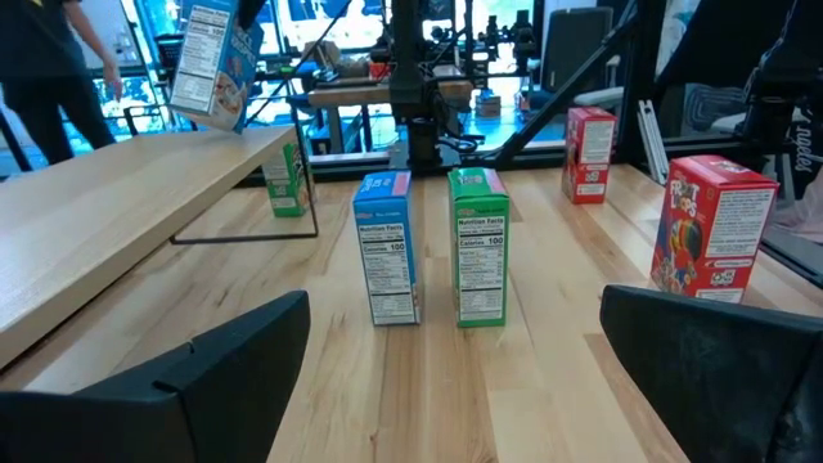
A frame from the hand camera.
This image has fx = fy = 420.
Could you estimate how far the red box at [718, 199] is from the fingertips of the gripper?
0.311 m

How far should the hand move laterally to line up with the green box at [479, 205]?
right 0.039 m

How far should the end effector advance along its axis to be level with the green box at [479, 205]?
0.218 m

Would a 0.11 m advance of the TCP along its approach vector fall short of the blue cereal box at [381, 198]?
yes

